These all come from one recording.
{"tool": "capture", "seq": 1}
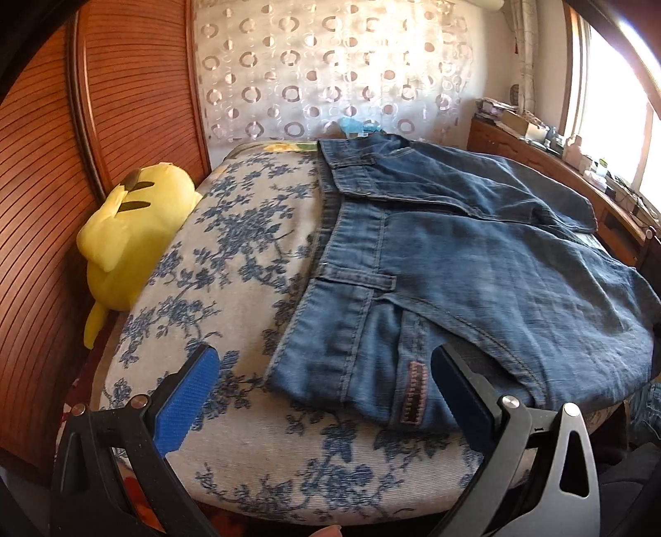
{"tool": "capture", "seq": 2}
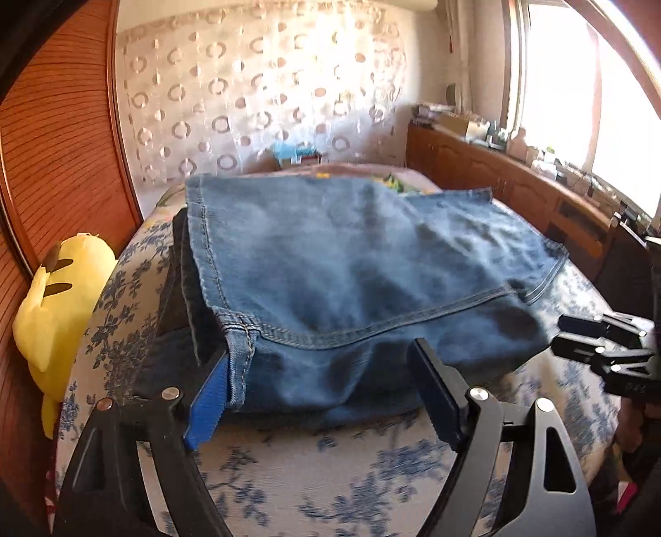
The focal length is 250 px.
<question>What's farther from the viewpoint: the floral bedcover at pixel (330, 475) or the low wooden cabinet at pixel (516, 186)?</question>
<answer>The low wooden cabinet</answer>
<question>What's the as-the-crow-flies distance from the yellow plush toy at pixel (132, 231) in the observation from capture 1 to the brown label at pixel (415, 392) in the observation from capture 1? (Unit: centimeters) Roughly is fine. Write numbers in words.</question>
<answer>Fifty-one centimetres</answer>
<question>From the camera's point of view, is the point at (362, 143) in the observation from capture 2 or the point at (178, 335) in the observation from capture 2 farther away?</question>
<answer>The point at (362, 143) in the observation from capture 2</answer>
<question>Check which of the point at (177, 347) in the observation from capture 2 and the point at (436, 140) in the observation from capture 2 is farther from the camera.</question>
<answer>The point at (436, 140) in the observation from capture 2</answer>
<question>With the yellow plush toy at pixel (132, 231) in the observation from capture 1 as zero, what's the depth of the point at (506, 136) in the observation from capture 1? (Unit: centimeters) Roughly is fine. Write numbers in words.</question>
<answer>Ninety centimetres</answer>
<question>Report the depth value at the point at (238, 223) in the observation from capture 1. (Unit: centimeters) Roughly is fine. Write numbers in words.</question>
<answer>Twenty-four centimetres</answer>
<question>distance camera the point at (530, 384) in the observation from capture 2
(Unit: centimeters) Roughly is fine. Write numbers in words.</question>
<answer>Fourteen centimetres</answer>
